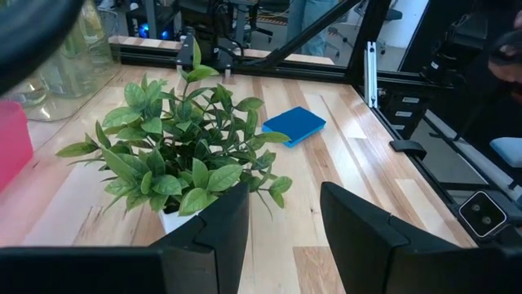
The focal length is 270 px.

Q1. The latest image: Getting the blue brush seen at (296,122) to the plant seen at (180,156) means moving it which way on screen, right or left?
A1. left

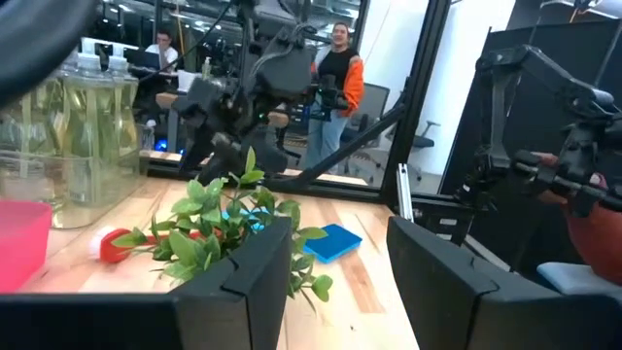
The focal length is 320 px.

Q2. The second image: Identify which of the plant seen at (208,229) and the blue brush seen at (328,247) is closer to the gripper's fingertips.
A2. the plant

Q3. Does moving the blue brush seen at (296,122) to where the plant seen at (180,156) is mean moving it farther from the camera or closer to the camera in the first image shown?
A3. closer

